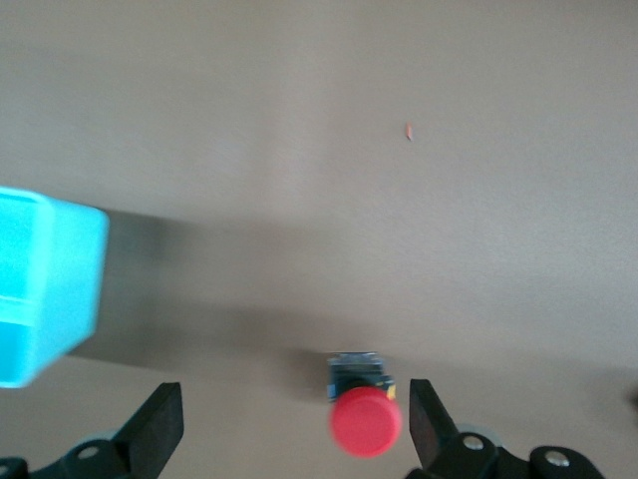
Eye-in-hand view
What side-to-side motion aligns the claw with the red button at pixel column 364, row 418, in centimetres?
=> 3.3 cm to the right
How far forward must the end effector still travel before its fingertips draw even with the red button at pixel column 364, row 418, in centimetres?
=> ~3.7 cm
